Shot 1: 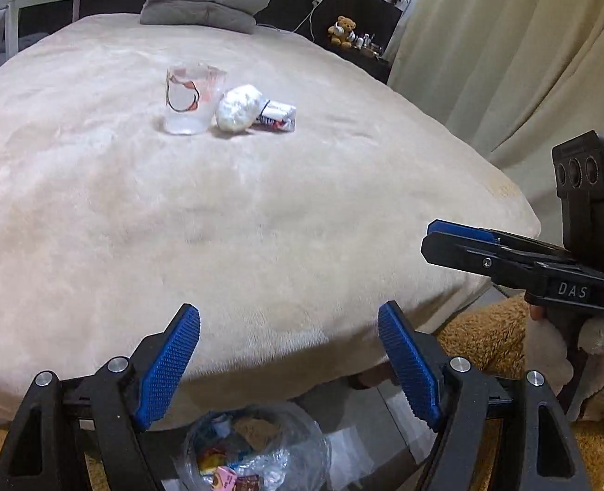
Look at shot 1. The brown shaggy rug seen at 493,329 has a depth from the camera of 30cm.
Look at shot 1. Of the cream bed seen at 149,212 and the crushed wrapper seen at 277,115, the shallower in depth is the cream bed.
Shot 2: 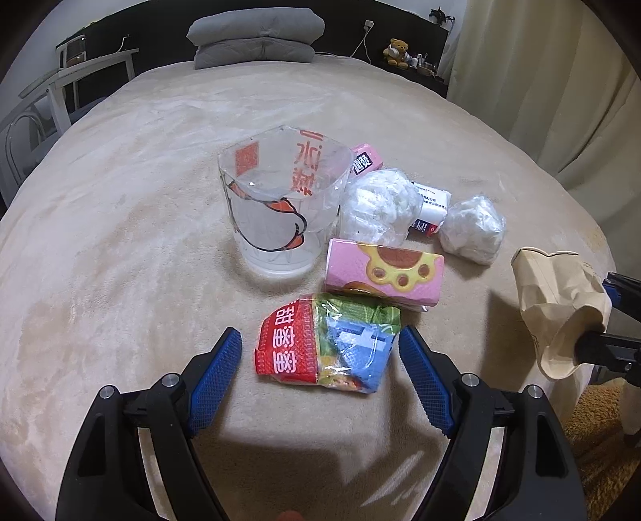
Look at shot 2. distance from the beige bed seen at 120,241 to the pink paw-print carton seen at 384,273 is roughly 19cm
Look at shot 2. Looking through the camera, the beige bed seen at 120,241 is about 14cm away.
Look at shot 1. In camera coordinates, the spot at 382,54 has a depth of 193cm.
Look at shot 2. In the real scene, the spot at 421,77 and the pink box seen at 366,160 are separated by 193cm, point to point.
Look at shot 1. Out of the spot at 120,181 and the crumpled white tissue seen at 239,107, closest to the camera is the spot at 120,181.
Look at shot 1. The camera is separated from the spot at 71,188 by 17cm.
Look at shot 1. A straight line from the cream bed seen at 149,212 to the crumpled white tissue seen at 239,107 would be 17cm long.
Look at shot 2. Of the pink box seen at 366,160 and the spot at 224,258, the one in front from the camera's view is the spot at 224,258.
